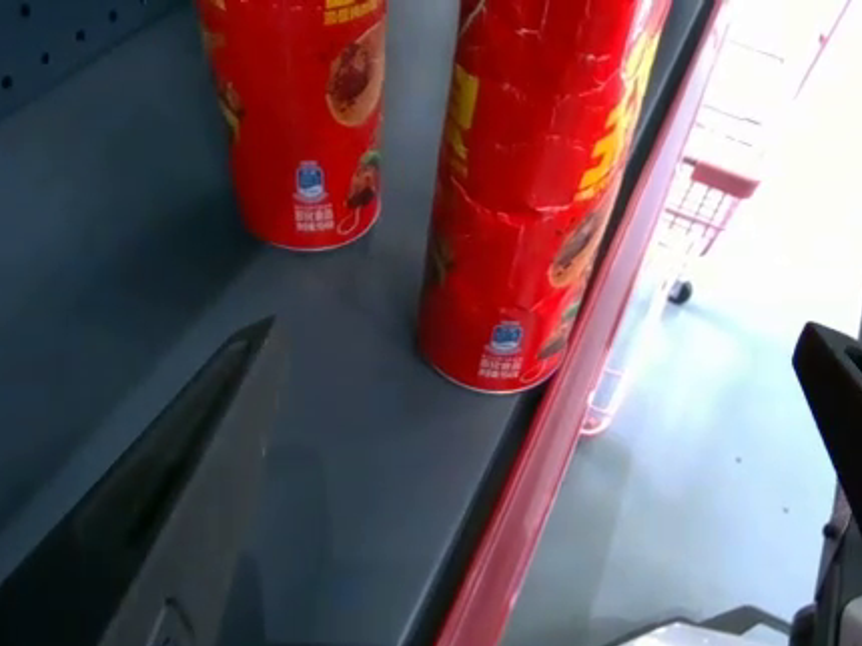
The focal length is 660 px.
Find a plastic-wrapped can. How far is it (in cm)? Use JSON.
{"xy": [552, 61], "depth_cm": 16.0}
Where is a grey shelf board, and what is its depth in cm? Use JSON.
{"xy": [63, 269], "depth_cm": 27.9}
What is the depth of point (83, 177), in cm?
30.8
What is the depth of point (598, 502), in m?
1.267
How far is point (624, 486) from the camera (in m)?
1.298
